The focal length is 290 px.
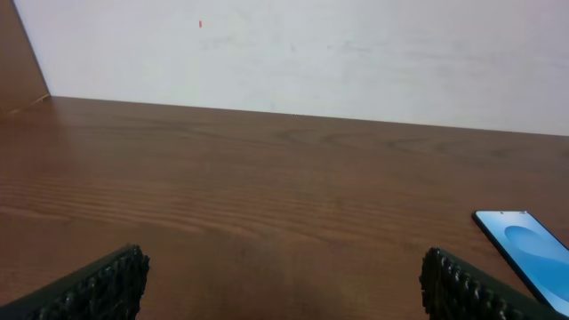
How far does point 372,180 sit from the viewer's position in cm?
42.3

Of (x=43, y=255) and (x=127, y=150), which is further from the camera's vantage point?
(x=127, y=150)

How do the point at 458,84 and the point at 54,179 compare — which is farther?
the point at 458,84

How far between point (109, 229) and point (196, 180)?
11.9 centimetres

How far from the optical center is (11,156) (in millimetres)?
417

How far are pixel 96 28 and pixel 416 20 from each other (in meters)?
0.596

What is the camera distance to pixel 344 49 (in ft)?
1.781

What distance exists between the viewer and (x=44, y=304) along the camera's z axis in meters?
0.058

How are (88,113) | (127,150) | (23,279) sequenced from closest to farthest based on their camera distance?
(23,279) < (127,150) < (88,113)

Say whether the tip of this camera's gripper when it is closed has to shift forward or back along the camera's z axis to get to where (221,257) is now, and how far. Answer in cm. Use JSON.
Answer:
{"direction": "forward", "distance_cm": 19.6}

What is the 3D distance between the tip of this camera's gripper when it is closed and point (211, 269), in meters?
0.209

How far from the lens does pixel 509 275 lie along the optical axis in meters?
0.295

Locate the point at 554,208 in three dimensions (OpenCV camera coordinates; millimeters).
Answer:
(370, 67, 396)

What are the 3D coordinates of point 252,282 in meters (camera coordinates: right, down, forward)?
(-0.032, 0.114, 0.270)

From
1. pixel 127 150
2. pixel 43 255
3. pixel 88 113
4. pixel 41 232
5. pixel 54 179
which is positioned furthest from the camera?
pixel 88 113

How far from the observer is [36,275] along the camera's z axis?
0.855 ft

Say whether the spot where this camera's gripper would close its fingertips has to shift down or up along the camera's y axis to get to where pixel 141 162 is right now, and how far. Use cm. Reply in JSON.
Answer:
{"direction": "up", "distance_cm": 3.1}

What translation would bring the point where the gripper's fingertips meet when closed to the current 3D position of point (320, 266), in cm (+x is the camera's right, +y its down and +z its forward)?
(3.4, 7.3, 19.4)

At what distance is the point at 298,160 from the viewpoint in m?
0.458

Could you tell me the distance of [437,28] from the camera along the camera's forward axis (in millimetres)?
516

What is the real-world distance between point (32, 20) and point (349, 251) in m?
0.700

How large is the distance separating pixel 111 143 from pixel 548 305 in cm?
58.7

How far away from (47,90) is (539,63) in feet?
3.240

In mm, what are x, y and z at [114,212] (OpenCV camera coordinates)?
(-202, 61, 334)

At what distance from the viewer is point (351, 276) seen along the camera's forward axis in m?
0.281

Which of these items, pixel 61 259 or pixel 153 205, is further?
pixel 153 205

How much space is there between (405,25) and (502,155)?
29.3 cm
